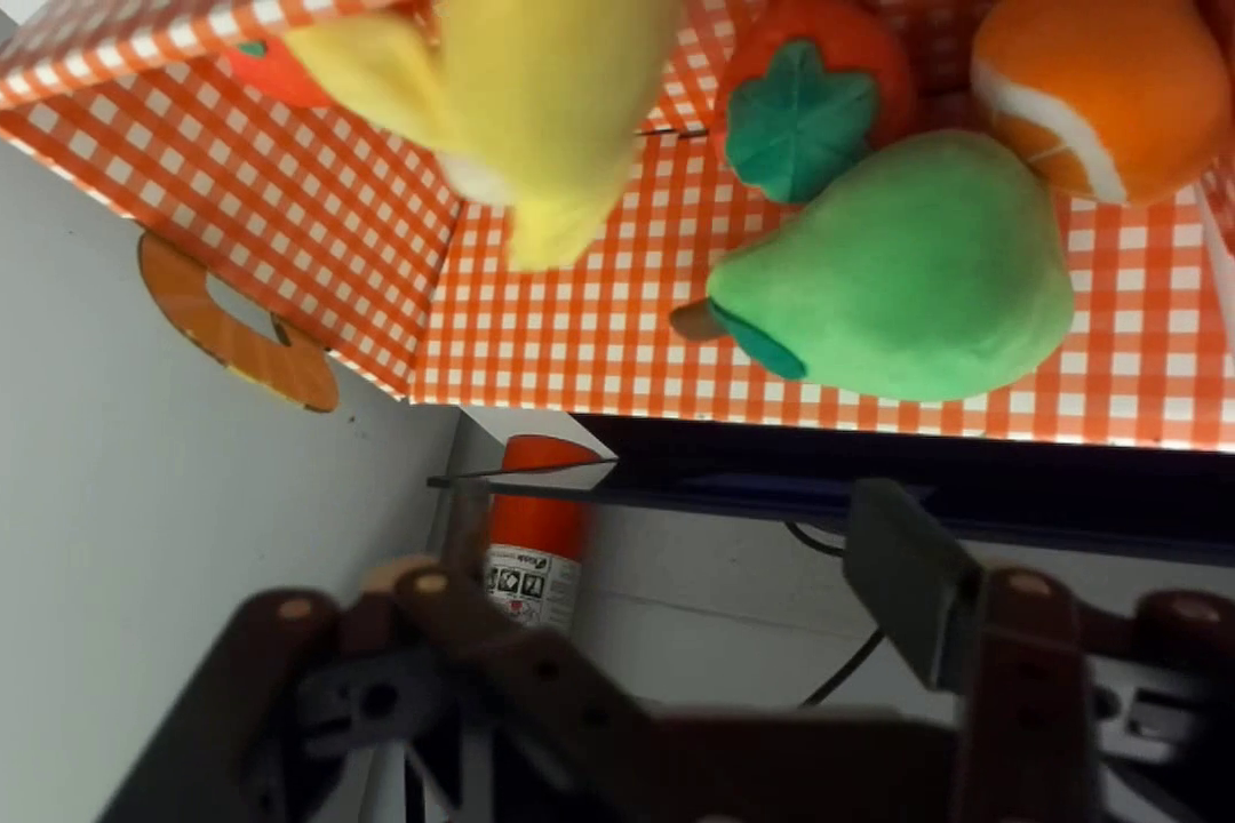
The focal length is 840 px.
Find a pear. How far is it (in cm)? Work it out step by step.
Location: (898, 301)
Endpoints: (831, 184), (976, 393)
Size in pixels = sqrt((976 - 831)**2 + (393 - 184)**2) = 254 px
Physical size ~ 5.9 cm
Depth = focal length * physical size / size in pixels = 840 * 5.9 / 254 = 19.5 cm
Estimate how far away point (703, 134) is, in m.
0.27
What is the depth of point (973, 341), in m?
0.18
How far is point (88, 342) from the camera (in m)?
0.46
